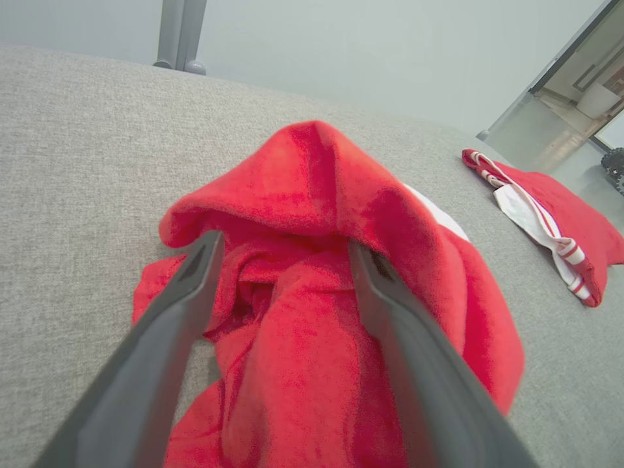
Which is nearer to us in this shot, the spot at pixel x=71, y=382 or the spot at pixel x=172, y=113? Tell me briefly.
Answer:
Closer: the spot at pixel x=71, y=382
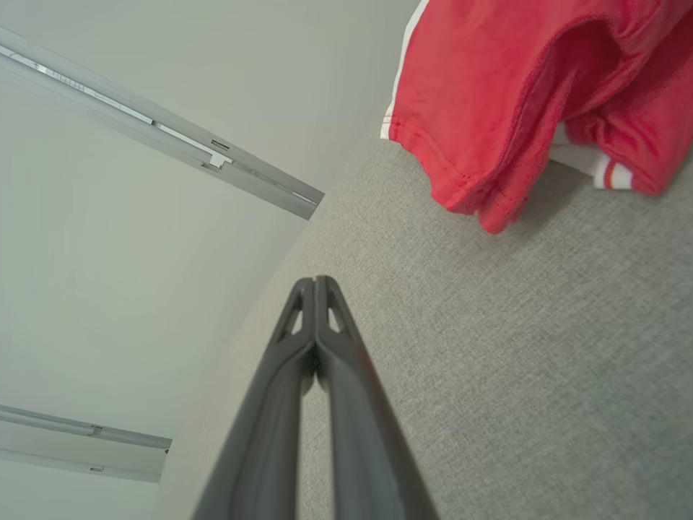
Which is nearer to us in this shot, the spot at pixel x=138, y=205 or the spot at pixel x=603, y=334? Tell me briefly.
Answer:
Closer: the spot at pixel x=603, y=334
